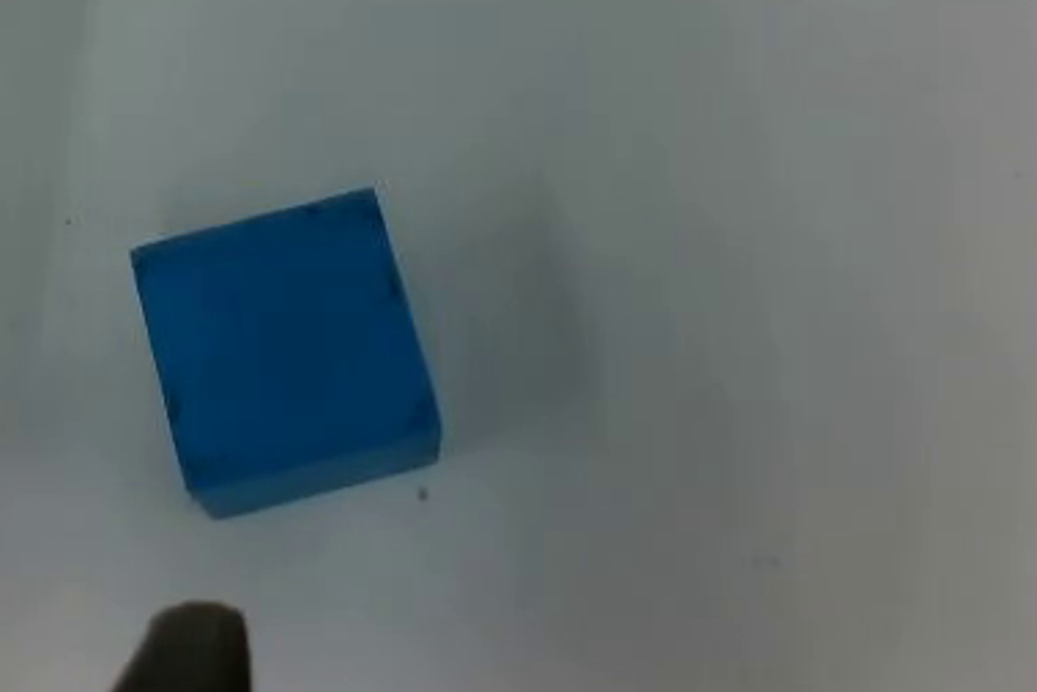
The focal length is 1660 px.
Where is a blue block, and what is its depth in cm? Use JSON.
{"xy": [285, 348], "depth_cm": 31.0}
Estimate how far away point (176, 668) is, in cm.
10.4
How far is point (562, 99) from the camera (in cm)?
37.2
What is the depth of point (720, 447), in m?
0.349
